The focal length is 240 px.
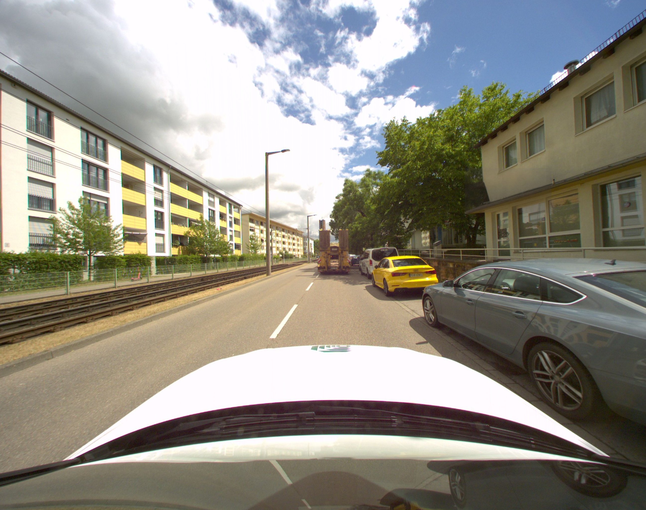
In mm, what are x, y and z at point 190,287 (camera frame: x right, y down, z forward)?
(-8027, 1980, 14171)

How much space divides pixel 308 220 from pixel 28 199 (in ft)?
120

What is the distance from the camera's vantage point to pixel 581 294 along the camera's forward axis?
218 centimetres

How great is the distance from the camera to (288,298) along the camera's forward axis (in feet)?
27.9

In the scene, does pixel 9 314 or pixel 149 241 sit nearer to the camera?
pixel 9 314

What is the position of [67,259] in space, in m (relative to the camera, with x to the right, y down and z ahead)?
(-17.31, 0.39, 16.09)

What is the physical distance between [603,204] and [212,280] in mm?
19241

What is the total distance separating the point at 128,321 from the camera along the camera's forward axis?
587cm

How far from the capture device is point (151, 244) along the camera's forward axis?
28.0 metres

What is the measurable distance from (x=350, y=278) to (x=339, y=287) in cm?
454

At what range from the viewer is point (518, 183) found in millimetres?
9539

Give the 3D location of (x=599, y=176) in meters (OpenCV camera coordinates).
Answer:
(7.94, -2.23, 7.05)

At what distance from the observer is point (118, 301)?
938 cm

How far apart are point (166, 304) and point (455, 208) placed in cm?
1621

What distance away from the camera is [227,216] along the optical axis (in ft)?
158

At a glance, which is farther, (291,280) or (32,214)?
(32,214)

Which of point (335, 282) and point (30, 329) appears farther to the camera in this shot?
point (335, 282)

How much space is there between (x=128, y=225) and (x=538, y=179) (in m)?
32.6

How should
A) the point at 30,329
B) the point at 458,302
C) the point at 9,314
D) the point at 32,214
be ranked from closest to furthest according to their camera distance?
the point at 458,302
the point at 30,329
the point at 9,314
the point at 32,214

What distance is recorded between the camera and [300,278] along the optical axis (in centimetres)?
1598

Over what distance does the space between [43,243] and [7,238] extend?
2.08 meters

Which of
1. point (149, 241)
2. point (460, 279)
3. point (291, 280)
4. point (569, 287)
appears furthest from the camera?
point (149, 241)

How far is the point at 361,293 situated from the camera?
9249mm
